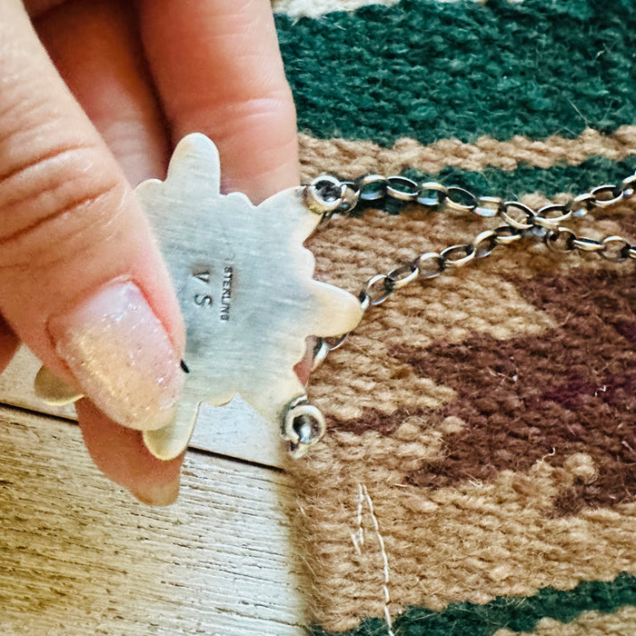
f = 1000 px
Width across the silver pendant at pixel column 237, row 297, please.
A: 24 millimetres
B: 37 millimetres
B
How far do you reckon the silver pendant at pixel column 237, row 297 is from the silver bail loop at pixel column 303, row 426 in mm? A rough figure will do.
16 millimetres
